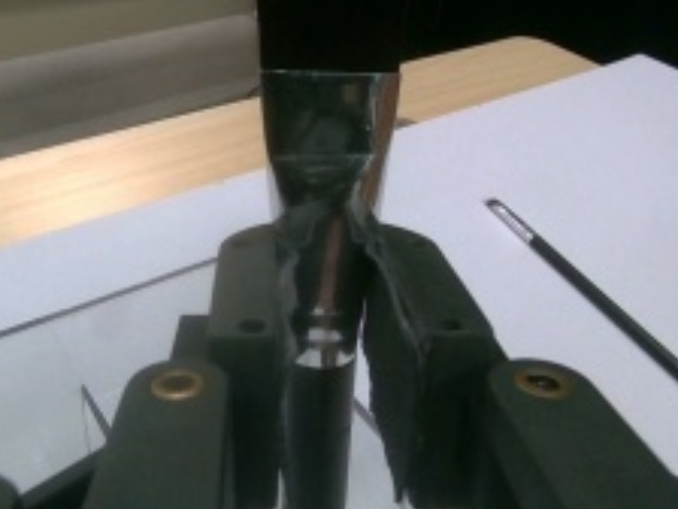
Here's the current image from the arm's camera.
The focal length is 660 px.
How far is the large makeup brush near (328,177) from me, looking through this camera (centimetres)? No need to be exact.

8 centimetres.

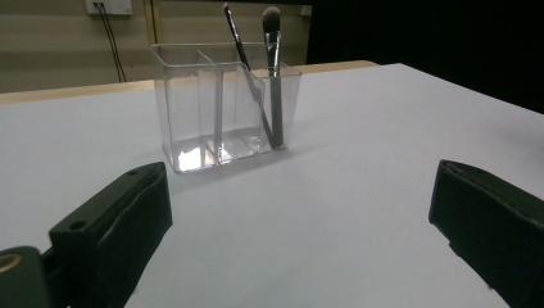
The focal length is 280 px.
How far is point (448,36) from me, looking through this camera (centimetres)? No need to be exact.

105 centimetres.

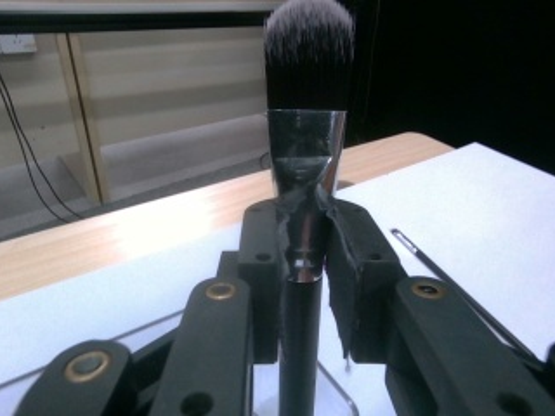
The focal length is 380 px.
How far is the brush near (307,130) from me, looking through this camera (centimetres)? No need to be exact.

8 centimetres.

